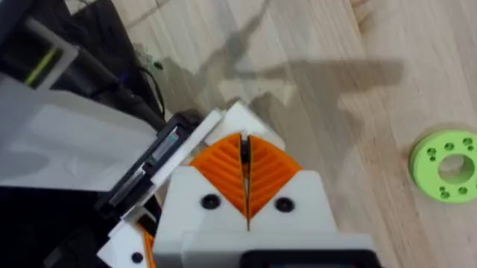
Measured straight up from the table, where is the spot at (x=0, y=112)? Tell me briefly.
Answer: The spot at (x=0, y=112) is 26.8 cm above the table.
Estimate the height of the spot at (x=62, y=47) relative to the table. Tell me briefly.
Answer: The spot at (x=62, y=47) is 26.1 cm above the table.
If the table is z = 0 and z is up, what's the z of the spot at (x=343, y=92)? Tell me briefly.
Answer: Relative to the table, the height of the spot at (x=343, y=92) is 0.0 cm.
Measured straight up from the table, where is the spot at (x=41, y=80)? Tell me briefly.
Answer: The spot at (x=41, y=80) is 27.0 cm above the table.
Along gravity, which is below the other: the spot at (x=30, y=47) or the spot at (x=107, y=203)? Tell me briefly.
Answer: Of the spot at (x=30, y=47) and the spot at (x=107, y=203), the spot at (x=107, y=203) is lower.
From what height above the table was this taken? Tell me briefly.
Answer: The lens's height over the table is 36.8 cm.
